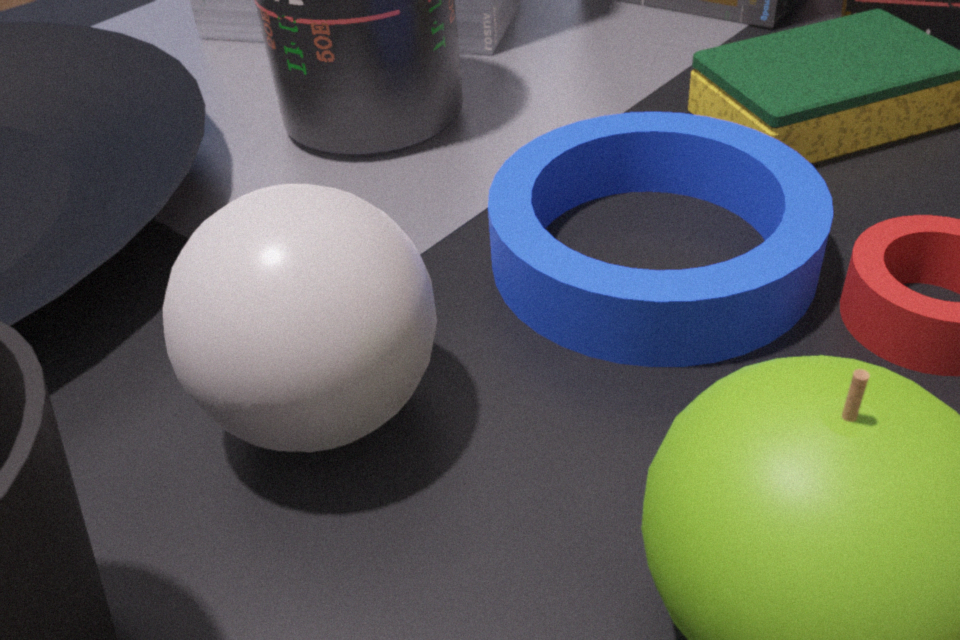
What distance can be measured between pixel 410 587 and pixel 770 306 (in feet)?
0.402

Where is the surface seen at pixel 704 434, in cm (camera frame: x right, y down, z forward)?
(4.1, 2.1, 16.5)

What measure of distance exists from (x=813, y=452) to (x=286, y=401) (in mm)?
110

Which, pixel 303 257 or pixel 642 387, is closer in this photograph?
pixel 303 257

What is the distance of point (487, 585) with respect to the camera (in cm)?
20.6

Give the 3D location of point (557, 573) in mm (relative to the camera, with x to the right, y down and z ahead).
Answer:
(18, 58, 207)

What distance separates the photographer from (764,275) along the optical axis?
24.4cm

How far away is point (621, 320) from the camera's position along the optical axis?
0.246 m

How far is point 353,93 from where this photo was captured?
328 mm

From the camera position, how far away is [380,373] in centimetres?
20.7

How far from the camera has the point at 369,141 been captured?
0.341m

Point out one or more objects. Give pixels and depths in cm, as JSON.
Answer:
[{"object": "ball", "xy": [299, 318], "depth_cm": 19.6}]

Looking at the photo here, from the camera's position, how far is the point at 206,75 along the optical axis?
1.361ft

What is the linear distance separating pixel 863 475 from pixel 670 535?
0.115 ft

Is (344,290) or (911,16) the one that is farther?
(911,16)

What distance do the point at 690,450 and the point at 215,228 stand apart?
116 millimetres

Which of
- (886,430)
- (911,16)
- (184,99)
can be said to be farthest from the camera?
(911,16)

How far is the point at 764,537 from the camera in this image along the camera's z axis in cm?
14.9
